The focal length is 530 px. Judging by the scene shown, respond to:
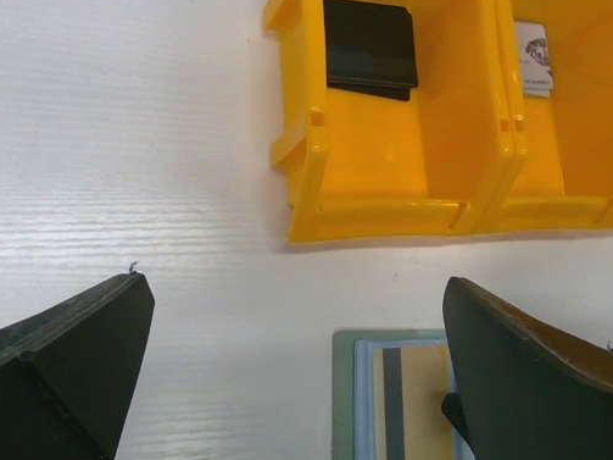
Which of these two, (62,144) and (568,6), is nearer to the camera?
(62,144)

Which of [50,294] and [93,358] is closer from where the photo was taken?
[93,358]

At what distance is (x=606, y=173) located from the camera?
0.367m

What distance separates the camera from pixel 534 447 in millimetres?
87

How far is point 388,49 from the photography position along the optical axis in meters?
0.351

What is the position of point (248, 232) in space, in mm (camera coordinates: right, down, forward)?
(-35, 1, 318)

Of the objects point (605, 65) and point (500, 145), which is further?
point (605, 65)

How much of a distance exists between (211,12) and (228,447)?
26.0cm

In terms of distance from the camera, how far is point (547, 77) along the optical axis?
406mm

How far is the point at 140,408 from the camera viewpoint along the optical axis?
0.284 meters

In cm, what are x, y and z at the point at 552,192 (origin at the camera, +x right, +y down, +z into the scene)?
(18.6, -2.9, 39.6)

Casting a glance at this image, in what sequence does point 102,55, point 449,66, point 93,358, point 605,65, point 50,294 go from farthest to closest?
point 605,65, point 449,66, point 102,55, point 50,294, point 93,358

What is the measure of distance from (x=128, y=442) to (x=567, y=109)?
0.375m

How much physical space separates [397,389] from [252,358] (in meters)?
0.095

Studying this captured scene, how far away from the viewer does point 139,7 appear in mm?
315

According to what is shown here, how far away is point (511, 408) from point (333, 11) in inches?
11.85

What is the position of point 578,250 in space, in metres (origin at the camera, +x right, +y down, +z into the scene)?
(0.207, 0.016, 0.399)

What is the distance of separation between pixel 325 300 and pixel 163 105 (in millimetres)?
152

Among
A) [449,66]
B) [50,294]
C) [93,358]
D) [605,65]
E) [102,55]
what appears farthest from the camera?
[605,65]

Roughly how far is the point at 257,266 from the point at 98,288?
0.190m

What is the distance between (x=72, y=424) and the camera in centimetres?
10.3

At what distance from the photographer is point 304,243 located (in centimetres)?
32.8

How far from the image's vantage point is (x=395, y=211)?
0.992 ft
